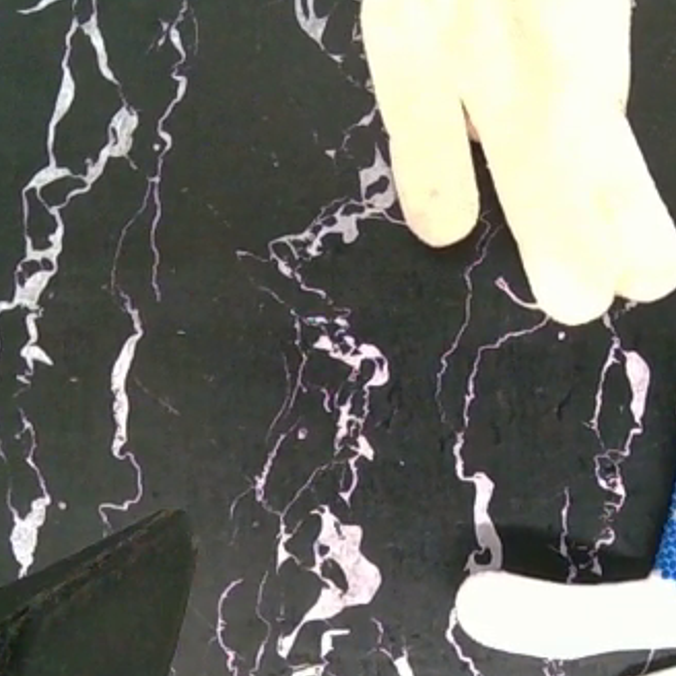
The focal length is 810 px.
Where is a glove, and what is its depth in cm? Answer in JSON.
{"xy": [495, 29], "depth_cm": 29.9}
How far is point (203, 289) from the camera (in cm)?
31.6
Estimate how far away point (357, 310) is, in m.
0.312
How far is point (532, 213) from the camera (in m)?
0.294
